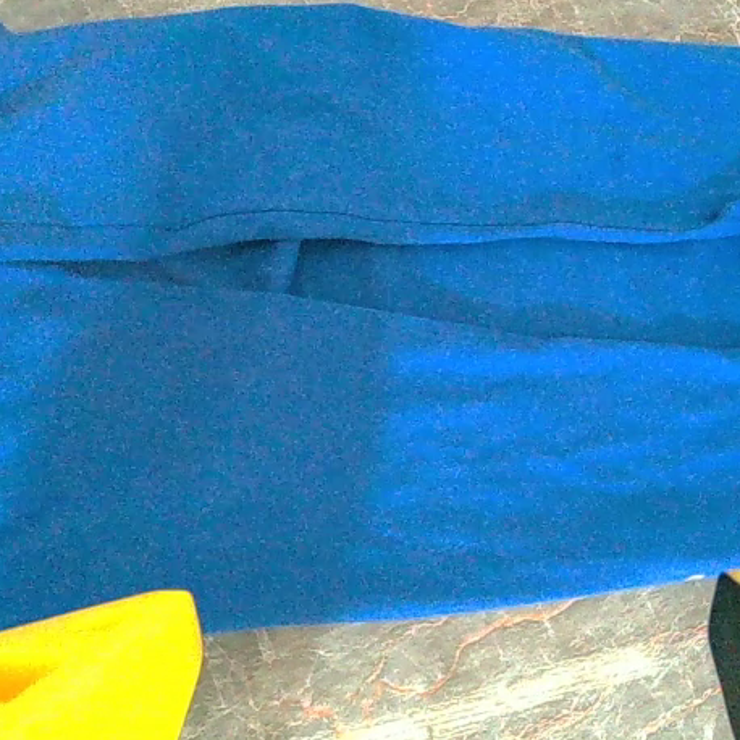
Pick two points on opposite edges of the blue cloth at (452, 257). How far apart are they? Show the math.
Real size ~ 24.1 cm
Edges: (452, 26), (452, 609)
Size in pixels = 609 - 26 = 583 px
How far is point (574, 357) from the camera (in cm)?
26.9
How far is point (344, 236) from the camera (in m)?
0.241
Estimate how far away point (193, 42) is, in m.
0.233
